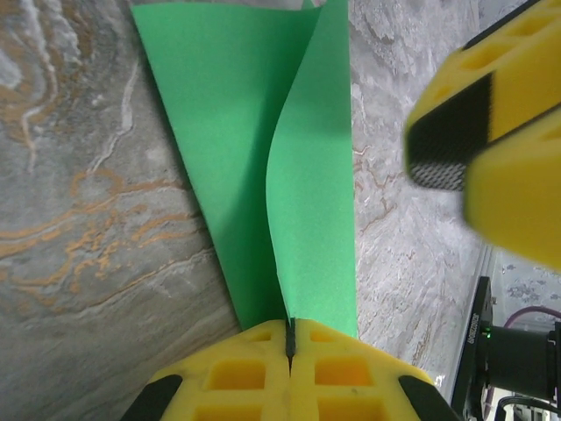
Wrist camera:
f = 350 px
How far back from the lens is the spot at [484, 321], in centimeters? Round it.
38 cm.
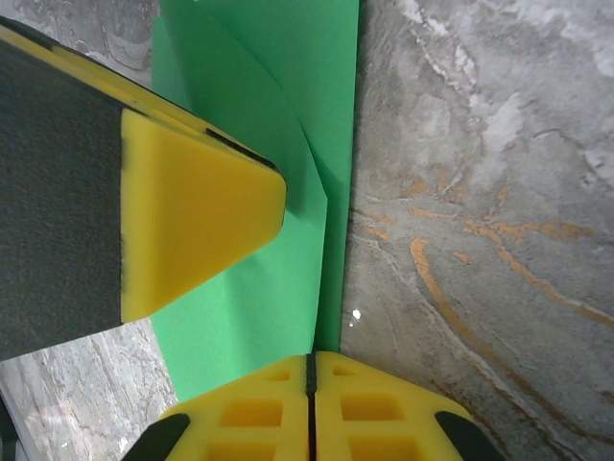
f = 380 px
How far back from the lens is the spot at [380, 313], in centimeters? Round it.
8 cm.
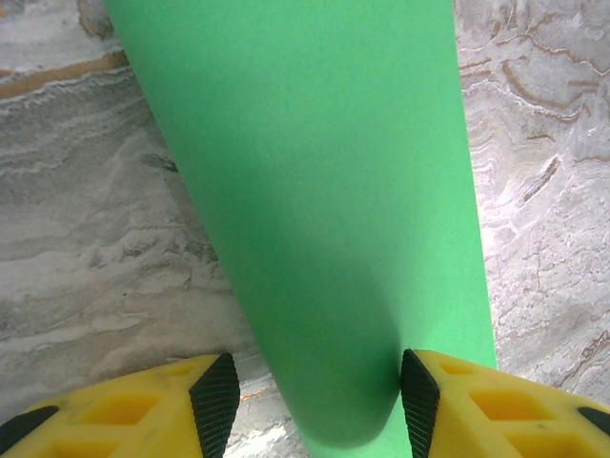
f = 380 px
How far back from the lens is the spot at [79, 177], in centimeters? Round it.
7 cm.
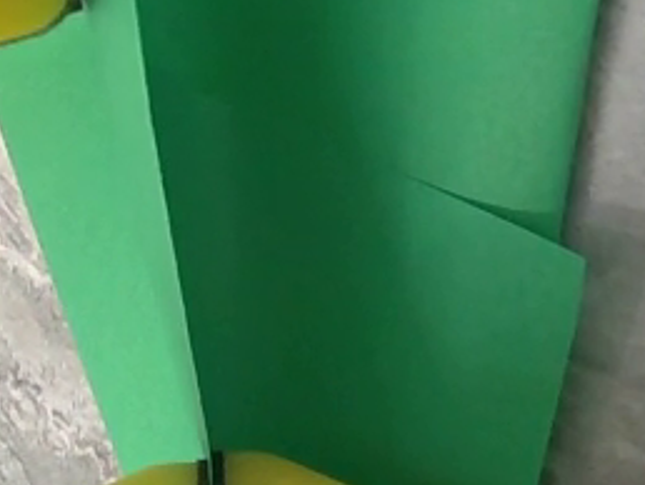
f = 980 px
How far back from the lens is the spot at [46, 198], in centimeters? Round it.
13 cm.
